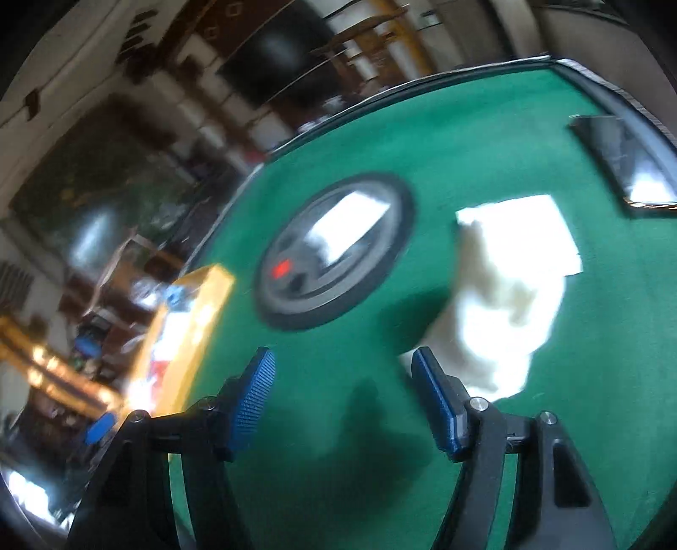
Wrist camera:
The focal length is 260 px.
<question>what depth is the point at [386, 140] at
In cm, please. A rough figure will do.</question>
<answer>The point at [386, 140] sits about 37 cm away.</answer>
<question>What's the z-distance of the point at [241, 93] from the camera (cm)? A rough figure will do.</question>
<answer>203 cm, roughly.</answer>
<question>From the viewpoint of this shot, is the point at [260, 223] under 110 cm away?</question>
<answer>Yes.</answer>
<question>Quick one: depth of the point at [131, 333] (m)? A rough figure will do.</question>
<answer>It's about 0.76 m away.</answer>
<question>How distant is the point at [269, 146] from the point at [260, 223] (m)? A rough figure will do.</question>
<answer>About 2.87 m apart.</answer>
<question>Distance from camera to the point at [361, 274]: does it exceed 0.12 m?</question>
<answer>Yes.</answer>
